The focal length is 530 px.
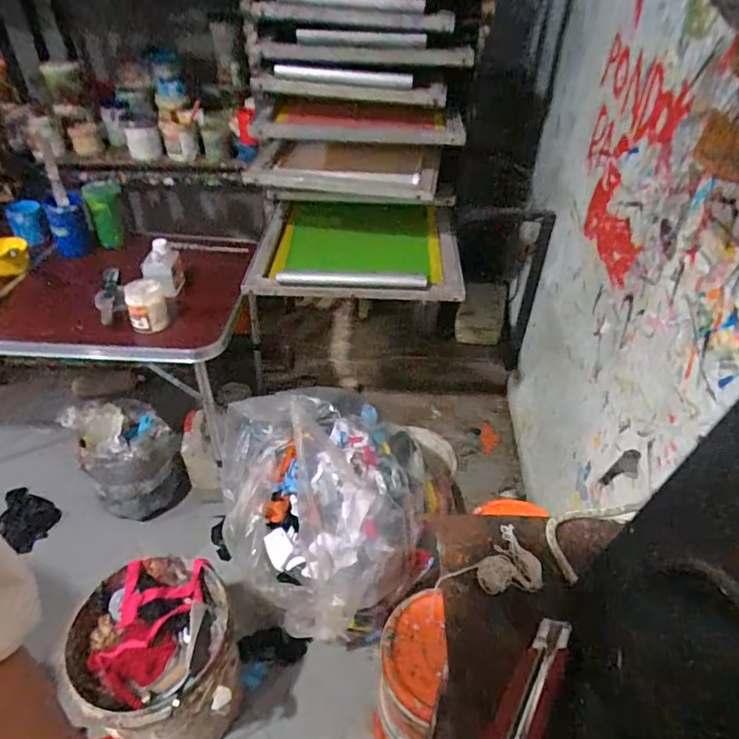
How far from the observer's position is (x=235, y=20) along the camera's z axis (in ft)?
6.376

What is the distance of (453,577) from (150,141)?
1.727 meters

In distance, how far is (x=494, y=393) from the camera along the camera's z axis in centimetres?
212.1

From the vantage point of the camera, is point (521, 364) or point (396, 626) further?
point (521, 364)

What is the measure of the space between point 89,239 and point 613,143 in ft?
4.450

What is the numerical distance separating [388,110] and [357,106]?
8.1 cm

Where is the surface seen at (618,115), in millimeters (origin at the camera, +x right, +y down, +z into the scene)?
(601, -611, 1287)

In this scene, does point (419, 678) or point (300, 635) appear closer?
point (419, 678)

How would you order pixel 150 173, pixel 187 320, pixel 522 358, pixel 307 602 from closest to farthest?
pixel 307 602 → pixel 187 320 → pixel 150 173 → pixel 522 358

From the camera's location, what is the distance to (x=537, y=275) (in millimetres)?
1849

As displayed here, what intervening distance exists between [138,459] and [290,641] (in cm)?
62.7

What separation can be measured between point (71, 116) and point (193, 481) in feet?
4.030

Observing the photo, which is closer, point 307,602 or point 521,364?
point 307,602

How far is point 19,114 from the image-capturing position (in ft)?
5.377

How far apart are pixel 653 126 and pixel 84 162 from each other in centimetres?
159.0

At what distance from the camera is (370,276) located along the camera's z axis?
1.236 metres

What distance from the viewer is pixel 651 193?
105.2 centimetres

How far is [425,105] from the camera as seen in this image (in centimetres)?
116.6

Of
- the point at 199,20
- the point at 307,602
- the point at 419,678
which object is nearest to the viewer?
the point at 419,678

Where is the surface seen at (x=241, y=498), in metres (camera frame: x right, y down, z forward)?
(-0.335, 0.339, 1.403)

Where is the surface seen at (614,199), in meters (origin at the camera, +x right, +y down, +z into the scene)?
(0.564, -0.390, 1.228)

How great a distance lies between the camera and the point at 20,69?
1.652 meters

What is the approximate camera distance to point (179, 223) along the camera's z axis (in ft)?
5.903
